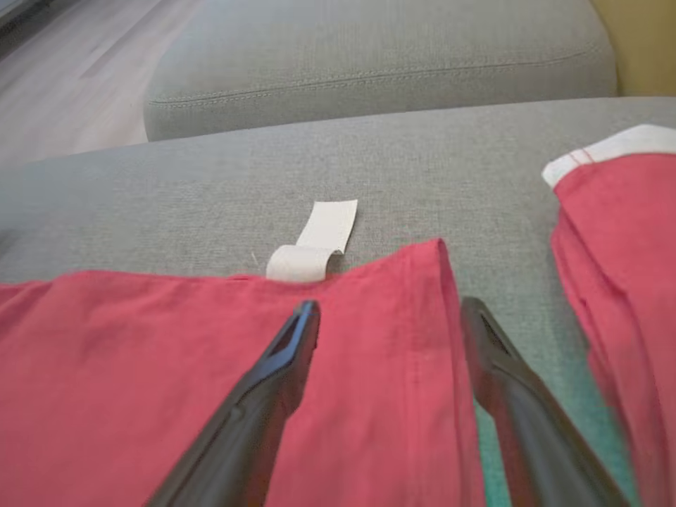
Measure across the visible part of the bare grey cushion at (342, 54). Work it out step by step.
Actual size: about 48.9 cm
Edge pixels: (155, 72), (603, 29)
Apparent size = sqrt((603 - 155)^2 + (72 - 29)^2) = 450 px
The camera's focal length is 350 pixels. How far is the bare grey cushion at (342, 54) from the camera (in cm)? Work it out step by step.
Distance from the camera = focal length * actual size / apparent size = 350 * 48.9 / 450 = 38.0 cm
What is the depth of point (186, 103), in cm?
37.0
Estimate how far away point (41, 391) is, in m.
0.134
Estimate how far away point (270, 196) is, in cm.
19.2
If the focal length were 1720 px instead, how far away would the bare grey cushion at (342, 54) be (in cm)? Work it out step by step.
Distance from the camera = focal length * actual size / apparent size = 1720 * 48.9 / 450 = 186.9 cm
